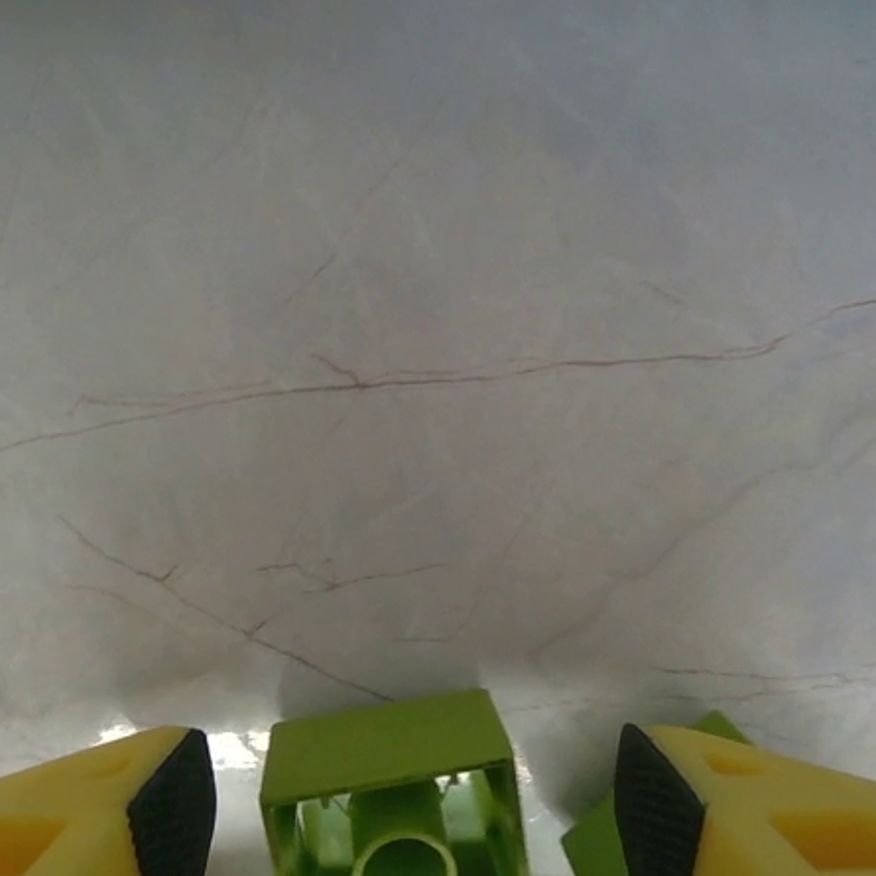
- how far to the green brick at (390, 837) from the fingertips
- About 11 mm
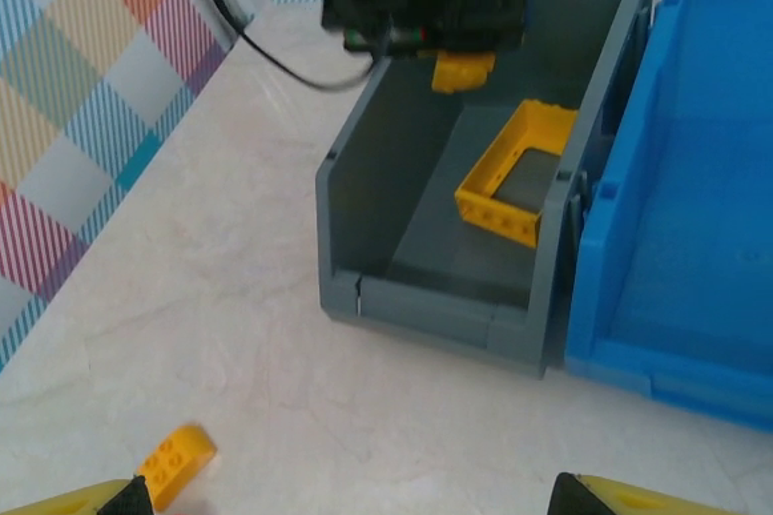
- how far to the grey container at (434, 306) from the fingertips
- About 235 mm
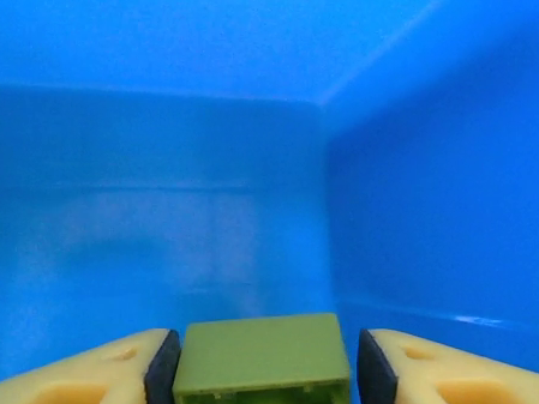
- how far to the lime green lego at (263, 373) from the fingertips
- About 12 mm
